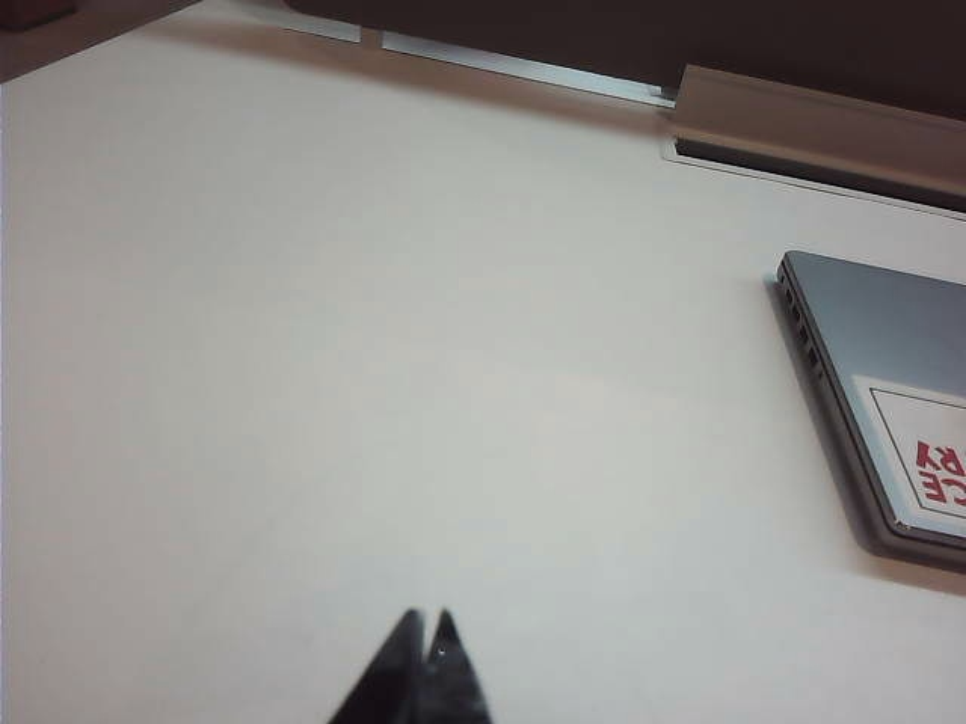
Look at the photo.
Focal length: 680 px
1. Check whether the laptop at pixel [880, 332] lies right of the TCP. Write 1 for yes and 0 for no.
1
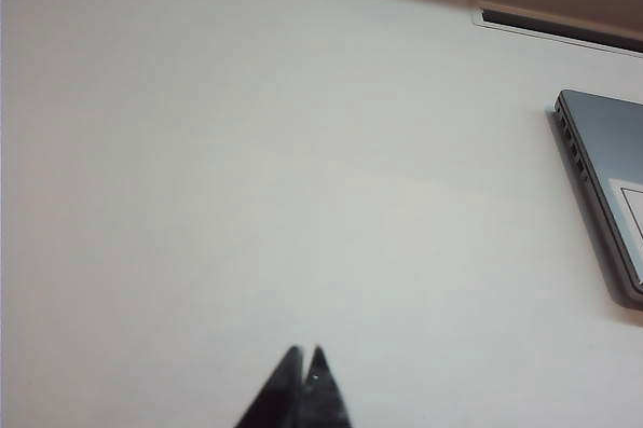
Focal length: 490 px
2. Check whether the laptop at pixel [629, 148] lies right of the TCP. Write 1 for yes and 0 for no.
1
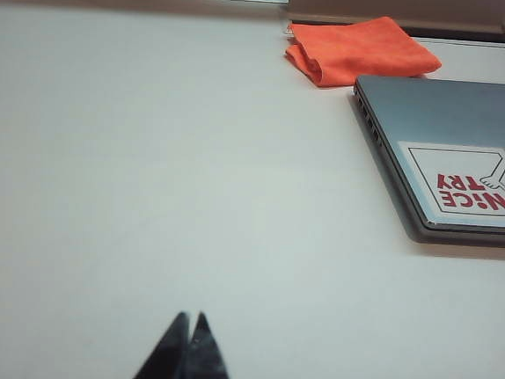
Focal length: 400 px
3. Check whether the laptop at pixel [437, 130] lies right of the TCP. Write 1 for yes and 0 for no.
1
